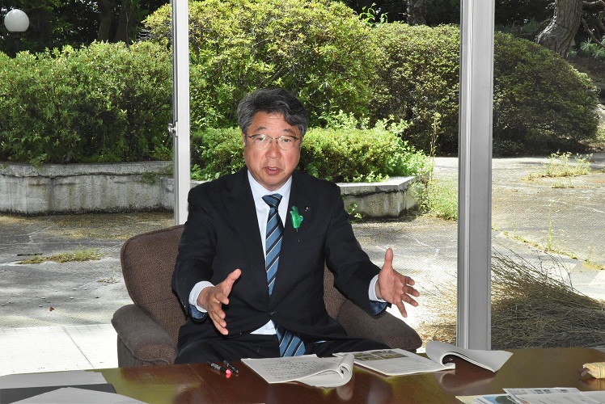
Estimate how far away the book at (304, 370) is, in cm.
475.0
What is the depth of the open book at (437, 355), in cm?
487.5
